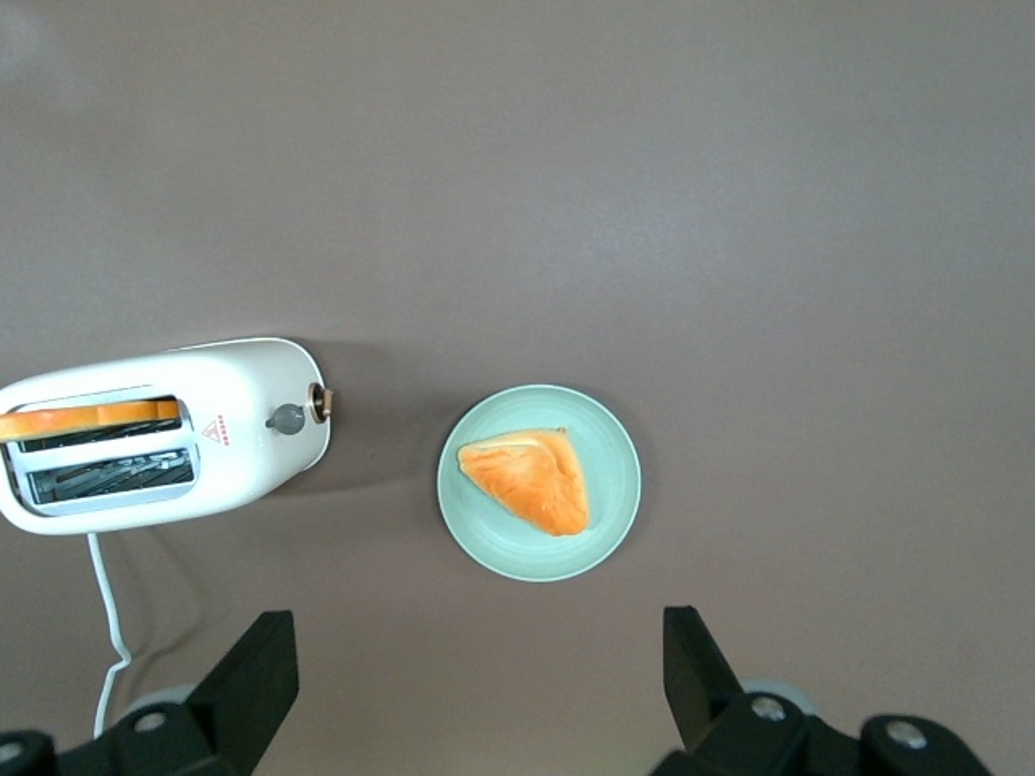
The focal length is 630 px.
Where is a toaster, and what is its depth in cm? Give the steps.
Pixel: (249, 429)
Opposite edges: (148, 355), (177, 519)
Span in pixels = √((177 - 148)² + (519 - 355)²) = 167 px
True span ≈ 12.8 cm
Distance from the camera = focal length × true span / span in pixels = 630 × 12.8 / 167 = 48.3 cm
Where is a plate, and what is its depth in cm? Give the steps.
Pixel: (508, 545)
Opposite edges: (437, 483), (639, 483)
Span in pixels = 639 - 437 = 202 px
True span ≈ 20.0 cm
Distance from the camera = focal length × true span / span in pixels = 630 × 20.0 / 202 = 62.4 cm
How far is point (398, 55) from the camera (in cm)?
58.6
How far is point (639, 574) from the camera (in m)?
0.644
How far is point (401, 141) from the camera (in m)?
0.595
